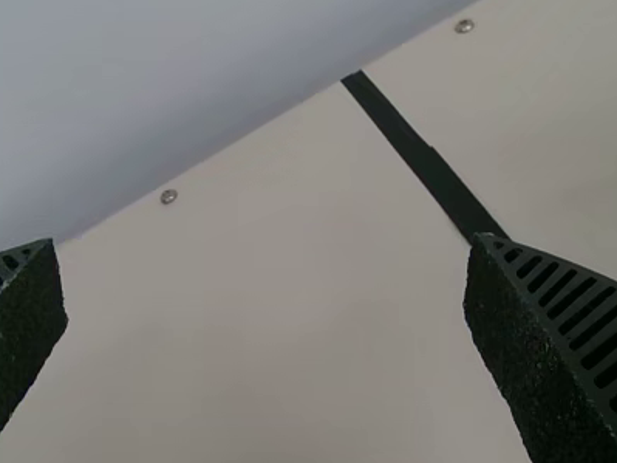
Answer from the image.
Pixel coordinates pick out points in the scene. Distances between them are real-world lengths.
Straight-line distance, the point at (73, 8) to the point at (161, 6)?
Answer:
~6.0 cm
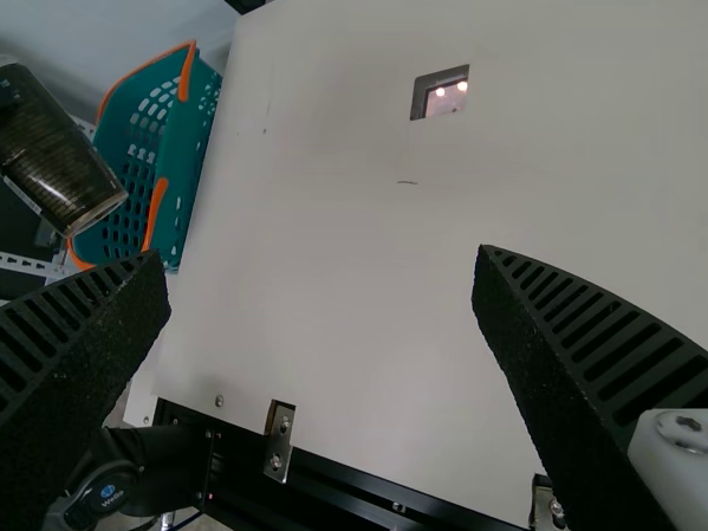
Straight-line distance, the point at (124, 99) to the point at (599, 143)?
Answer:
~83.1 cm
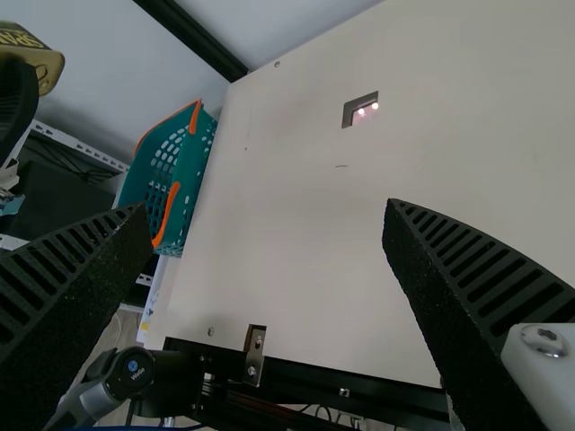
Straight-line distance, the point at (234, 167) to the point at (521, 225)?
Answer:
~52.5 cm
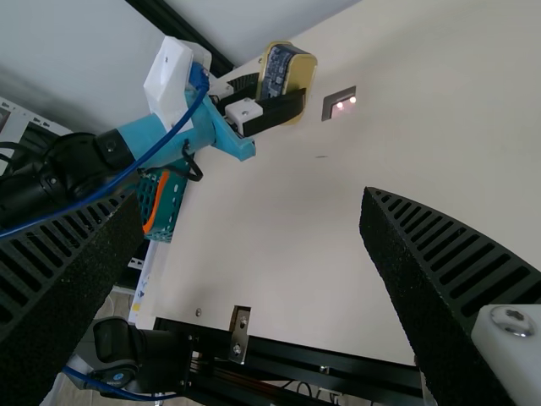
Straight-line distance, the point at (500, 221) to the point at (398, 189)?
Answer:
~12.1 cm
